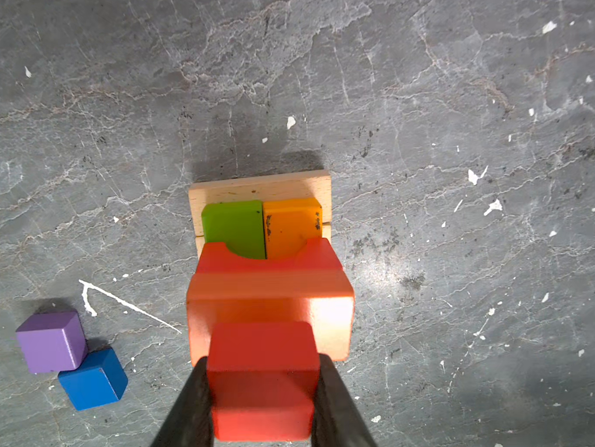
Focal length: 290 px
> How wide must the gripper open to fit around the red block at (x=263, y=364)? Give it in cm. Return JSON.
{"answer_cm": 2.9}
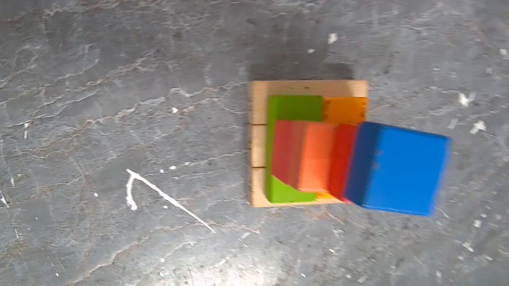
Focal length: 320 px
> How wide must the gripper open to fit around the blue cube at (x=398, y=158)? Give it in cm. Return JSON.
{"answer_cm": 3.3}
